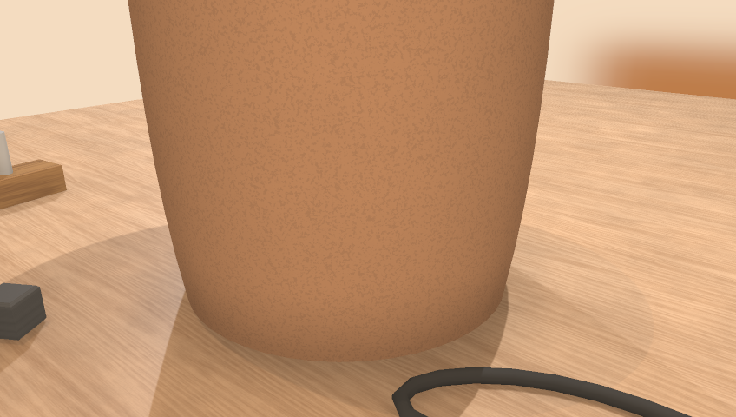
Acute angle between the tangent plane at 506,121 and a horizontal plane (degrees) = 88°
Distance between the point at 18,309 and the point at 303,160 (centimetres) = 17 cm
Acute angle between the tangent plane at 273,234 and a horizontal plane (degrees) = 86°
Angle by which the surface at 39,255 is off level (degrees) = 0°
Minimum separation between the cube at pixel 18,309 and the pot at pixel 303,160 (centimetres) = 7 cm
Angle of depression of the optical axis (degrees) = 21°
